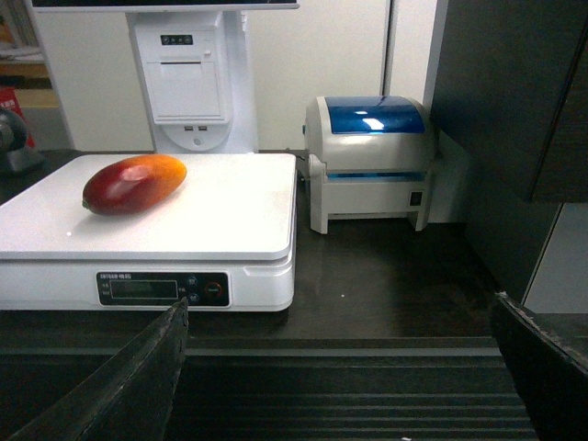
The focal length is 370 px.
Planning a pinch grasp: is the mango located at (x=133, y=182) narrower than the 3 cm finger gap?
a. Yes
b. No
b. No
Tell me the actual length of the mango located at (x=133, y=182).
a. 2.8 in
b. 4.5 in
b. 4.5 in
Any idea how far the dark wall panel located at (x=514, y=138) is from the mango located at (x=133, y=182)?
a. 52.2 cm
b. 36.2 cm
b. 36.2 cm
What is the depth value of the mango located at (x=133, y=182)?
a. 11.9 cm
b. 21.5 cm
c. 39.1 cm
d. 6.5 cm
c. 39.1 cm
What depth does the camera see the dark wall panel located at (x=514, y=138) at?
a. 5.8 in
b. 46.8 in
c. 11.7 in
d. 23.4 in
c. 11.7 in
